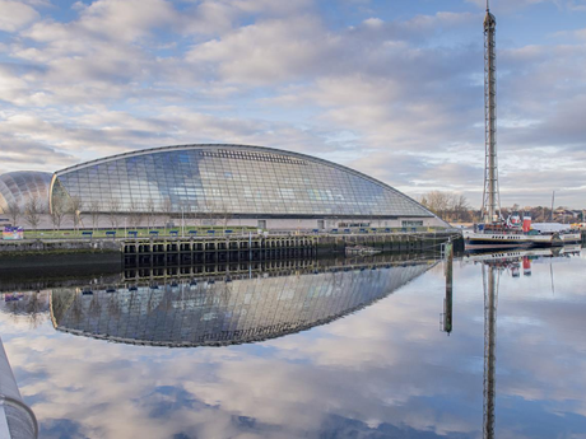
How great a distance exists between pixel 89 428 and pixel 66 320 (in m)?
10.5

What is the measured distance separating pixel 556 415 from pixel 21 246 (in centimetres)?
3372

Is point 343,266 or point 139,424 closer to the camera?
point 139,424

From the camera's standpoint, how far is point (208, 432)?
9.37m

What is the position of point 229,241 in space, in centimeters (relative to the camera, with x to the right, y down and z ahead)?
(-542, 186, 4582)

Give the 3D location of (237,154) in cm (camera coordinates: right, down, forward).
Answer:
(-743, -866, 7144)

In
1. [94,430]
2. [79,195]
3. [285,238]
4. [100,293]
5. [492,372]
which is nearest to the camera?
[94,430]

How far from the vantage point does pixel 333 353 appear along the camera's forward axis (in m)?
15.0

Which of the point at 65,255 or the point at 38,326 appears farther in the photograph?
the point at 65,255

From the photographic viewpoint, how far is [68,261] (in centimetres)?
3547

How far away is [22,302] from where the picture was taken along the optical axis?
73.7 feet

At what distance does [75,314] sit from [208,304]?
5328 mm

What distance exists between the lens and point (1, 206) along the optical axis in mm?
61380

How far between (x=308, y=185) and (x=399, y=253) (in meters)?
22.7

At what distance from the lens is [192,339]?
16.4m

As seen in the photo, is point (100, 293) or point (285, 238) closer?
point (100, 293)

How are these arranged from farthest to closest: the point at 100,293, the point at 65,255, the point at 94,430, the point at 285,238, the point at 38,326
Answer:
the point at 285,238, the point at 65,255, the point at 100,293, the point at 38,326, the point at 94,430

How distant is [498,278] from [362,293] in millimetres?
11458

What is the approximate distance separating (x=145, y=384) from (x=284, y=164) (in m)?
63.8

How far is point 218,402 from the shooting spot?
1085 cm

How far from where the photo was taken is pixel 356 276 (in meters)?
34.1

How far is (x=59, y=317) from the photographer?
1934cm

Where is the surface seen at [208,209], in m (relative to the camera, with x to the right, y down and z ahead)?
(-10.23, -1.22, 64.32)
